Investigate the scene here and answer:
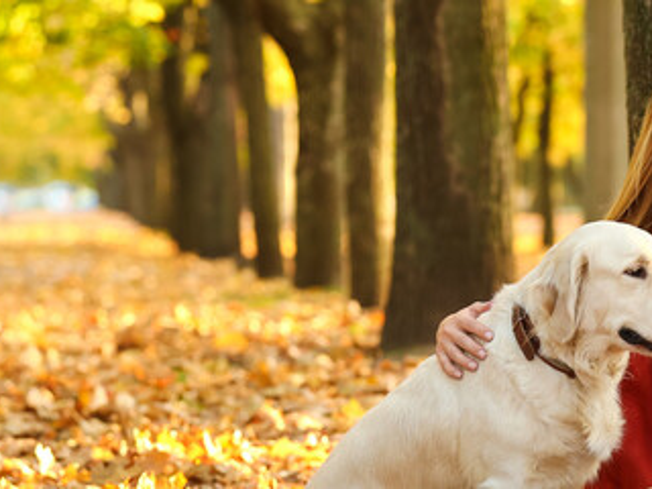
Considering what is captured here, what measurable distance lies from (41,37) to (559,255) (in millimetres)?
16489

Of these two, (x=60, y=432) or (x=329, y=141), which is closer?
(x=60, y=432)

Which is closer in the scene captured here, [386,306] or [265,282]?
[386,306]

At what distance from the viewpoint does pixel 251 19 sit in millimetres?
16400

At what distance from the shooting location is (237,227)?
20389mm

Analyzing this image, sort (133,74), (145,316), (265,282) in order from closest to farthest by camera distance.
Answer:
(145,316), (265,282), (133,74)

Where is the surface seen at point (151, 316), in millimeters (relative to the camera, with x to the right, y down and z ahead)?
(-1733, 720, 12204)

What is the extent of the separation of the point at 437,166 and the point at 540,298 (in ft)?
16.3

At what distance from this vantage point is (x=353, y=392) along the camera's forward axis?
779cm

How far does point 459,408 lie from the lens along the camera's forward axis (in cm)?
373

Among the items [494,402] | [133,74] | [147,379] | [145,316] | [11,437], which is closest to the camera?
[494,402]

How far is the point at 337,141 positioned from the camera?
14.5 meters

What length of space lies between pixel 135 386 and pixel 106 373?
1.82 ft

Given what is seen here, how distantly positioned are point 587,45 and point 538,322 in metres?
8.85

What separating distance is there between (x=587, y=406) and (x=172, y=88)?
20.6 meters

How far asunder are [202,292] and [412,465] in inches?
456

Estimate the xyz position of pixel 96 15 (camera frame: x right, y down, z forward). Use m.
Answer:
(-3.44, -3.44, 18.41)

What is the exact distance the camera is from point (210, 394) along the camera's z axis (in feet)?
25.6

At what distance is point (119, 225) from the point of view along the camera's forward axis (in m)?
50.3

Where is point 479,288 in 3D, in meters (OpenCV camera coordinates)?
(1.08, 0.31, 8.55)

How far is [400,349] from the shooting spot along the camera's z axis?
8839 mm

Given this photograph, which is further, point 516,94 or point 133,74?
point 133,74

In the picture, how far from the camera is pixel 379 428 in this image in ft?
12.7
